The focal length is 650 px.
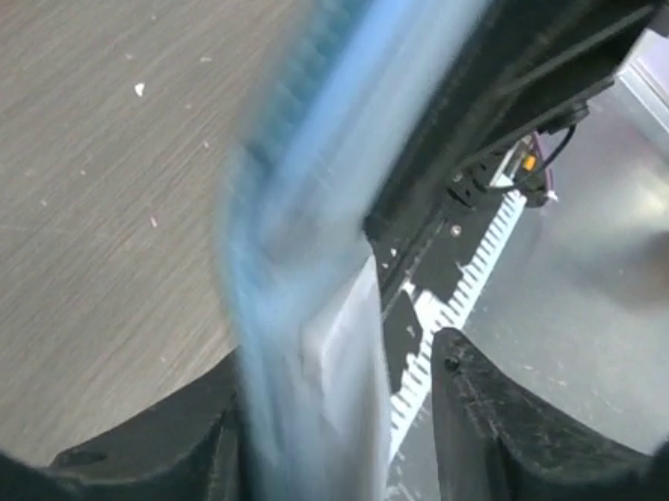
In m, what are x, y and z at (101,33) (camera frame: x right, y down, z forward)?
(-0.174, -0.163, 0.499)

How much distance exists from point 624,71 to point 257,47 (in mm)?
516

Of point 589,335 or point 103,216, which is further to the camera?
point 589,335

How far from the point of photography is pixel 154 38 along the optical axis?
519 mm

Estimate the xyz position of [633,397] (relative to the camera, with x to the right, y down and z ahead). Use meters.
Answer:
(0.308, 0.152, 0.653)

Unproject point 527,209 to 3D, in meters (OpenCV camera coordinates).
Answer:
(0.200, -0.043, 0.665)

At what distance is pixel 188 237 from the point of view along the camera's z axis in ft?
1.584

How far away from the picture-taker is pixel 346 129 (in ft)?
0.267

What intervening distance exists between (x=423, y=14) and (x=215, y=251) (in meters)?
0.424

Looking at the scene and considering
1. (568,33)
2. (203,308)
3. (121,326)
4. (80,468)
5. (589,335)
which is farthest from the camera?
(589,335)

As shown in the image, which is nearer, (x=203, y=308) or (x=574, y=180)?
(x=203, y=308)

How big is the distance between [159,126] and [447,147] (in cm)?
40.9

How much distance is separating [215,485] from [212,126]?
467 millimetres

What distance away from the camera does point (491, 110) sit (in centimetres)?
12.4

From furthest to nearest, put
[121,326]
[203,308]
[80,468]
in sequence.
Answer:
[203,308]
[121,326]
[80,468]

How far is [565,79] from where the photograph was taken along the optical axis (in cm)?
15.1

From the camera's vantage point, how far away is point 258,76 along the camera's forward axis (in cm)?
55.7

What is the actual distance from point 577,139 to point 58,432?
2.007 ft

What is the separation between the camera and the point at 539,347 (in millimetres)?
612

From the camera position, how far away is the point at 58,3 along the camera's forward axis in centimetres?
48.9

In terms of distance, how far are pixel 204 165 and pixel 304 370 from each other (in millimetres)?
439

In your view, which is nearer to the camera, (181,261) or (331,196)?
(331,196)

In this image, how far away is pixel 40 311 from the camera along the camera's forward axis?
421 millimetres
